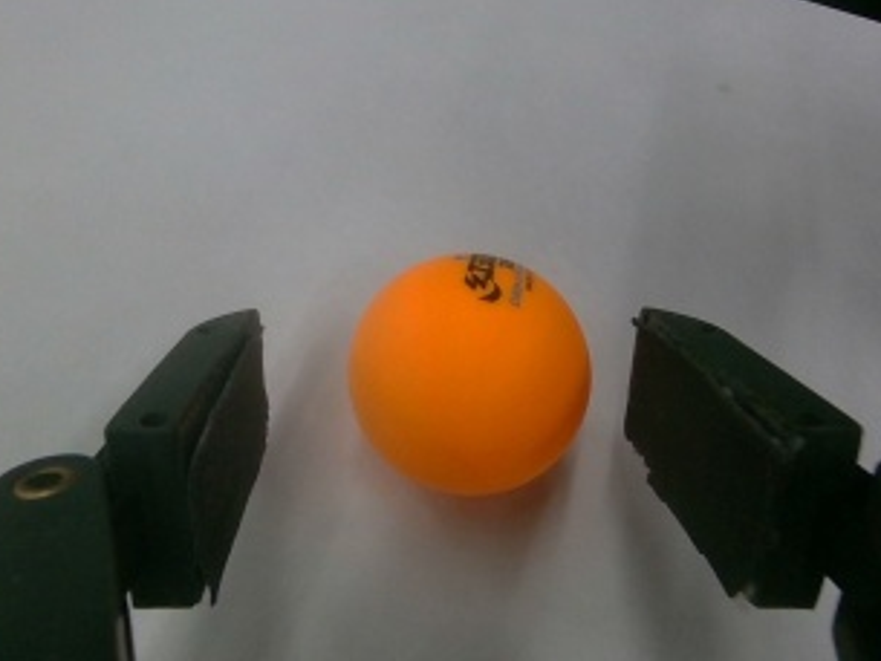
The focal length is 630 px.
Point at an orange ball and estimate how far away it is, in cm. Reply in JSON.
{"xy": [472, 365], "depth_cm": 8.8}
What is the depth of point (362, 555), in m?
0.108
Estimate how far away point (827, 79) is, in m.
0.222
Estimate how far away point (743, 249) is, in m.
0.165
